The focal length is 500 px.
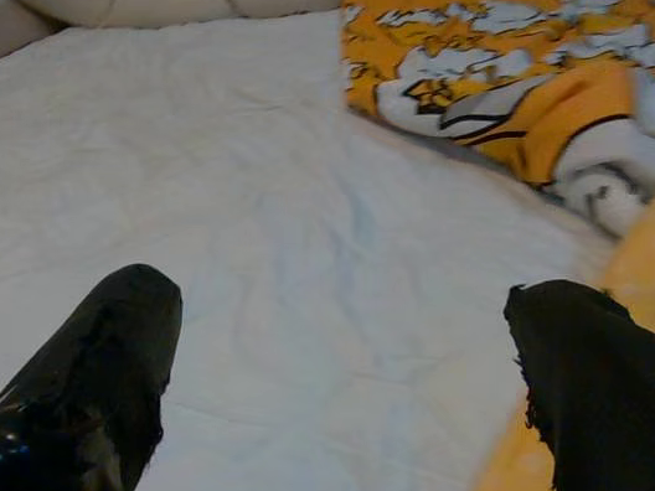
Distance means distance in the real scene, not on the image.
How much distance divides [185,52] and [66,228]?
1.909 ft

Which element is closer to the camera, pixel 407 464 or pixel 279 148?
pixel 407 464

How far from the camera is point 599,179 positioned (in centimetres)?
41.0

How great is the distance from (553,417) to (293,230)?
0.380m

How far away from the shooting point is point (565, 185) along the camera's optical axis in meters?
0.435

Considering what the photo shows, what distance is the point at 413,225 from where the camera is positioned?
44.7cm

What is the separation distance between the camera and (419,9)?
3.384 ft

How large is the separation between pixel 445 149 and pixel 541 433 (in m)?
0.490

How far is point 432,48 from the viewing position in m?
0.820

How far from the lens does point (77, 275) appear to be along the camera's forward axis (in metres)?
0.425

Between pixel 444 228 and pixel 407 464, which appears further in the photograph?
pixel 444 228

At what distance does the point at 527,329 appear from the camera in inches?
3.85

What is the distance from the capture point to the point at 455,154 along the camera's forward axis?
542 millimetres

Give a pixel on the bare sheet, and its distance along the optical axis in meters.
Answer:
[283,256], 0.427 meters

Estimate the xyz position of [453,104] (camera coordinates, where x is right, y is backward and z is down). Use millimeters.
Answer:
(128, -522, -144)

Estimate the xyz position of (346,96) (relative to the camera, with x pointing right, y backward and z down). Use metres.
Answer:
(0.025, -0.681, -0.200)

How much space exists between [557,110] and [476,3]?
72.2cm
